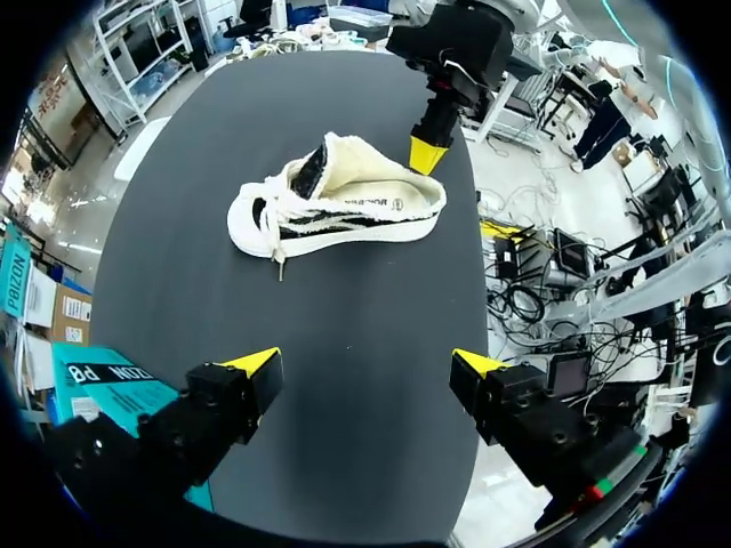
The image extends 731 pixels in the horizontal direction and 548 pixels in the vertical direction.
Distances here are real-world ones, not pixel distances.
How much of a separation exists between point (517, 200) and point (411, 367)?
4.949 ft

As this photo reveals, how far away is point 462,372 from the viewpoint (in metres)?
0.101

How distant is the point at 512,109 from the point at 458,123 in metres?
1.382

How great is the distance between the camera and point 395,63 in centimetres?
45.0

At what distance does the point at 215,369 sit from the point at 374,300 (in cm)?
20.9

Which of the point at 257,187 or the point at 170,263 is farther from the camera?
the point at 170,263

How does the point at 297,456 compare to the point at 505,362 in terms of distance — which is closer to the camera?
the point at 297,456

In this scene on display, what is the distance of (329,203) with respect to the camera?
0.645ft

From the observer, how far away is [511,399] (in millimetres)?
65

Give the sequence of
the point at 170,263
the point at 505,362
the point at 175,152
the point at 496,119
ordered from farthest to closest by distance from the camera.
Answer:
1. the point at 496,119
2. the point at 505,362
3. the point at 175,152
4. the point at 170,263

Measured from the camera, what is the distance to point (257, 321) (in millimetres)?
256

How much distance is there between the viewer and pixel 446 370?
0.833 feet

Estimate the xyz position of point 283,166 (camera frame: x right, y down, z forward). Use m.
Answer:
(-0.125, -0.153, 0.321)

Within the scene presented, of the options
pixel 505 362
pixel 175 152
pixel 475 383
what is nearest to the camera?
pixel 475 383

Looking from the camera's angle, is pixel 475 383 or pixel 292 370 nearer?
pixel 475 383

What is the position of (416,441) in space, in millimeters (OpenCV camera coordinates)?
(57, 203, 227)

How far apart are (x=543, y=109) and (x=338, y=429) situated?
7.348ft

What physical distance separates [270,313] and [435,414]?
0.228m

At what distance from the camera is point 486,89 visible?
0.147 metres

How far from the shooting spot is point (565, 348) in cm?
82.6

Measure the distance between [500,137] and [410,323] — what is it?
1858 mm

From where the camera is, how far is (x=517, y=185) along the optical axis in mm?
1348

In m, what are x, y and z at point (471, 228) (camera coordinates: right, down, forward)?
(0.142, -0.055, 0.308)
